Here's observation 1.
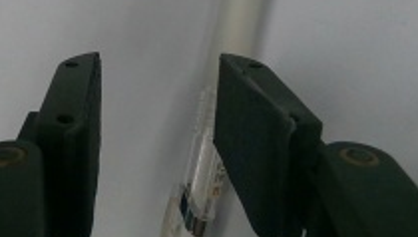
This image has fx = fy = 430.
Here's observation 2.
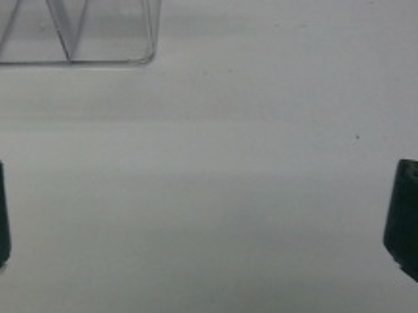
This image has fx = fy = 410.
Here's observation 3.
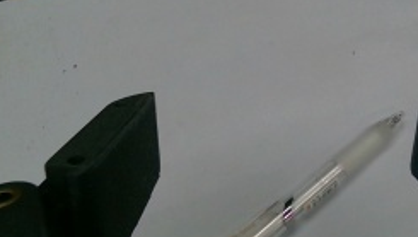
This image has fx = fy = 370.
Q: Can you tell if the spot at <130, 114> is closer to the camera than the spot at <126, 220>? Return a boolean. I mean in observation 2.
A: false
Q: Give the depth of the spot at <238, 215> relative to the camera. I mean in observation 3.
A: Along the camera's viewing axis, the spot at <238, 215> is 19.5 centimetres out.
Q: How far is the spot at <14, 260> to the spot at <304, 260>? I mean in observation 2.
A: The direct distance between the spot at <14, 260> and the spot at <304, 260> works out to 10.8 centimetres.
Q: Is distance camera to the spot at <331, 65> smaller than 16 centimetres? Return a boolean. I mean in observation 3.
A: false
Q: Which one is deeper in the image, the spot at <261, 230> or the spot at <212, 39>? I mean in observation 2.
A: Of the spot at <212, 39> and the spot at <261, 230>, the one with the larger depth is the spot at <212, 39>.
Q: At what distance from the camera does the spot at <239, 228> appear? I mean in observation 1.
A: Relative to the camera, the spot at <239, 228> sits at a depth of 13.6 centimetres.
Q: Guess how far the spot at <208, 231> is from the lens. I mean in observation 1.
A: In camera coordinates, the spot at <208, 231> has a depth of 13.4 centimetres.
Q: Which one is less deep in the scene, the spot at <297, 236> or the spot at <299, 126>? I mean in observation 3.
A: Weighing the spot at <297, 236> against the spot at <299, 126> for camera distance, the nearer is the spot at <297, 236>.
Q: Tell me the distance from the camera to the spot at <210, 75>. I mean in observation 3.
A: Along the camera's viewing axis, the spot at <210, 75> is 25.4 centimetres out.
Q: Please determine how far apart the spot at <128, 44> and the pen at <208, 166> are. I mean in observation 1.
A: The vector from the spot at <128, 44> to the pen at <208, 166> has a length of 4.6 centimetres.
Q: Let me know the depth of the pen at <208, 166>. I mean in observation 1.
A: The camera is separated from the pen at <208, 166> by 13.0 centimetres.
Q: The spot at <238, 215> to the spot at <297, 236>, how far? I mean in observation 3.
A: The actual distance between the spot at <238, 215> and the spot at <297, 236> is close to 3.3 centimetres.
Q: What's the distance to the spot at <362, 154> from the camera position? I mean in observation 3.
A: The spot at <362, 154> appears at a camera distance of 19.6 centimetres.
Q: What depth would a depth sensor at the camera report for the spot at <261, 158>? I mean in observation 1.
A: The spot at <261, 158> appears at a camera distance of 8.7 centimetres.
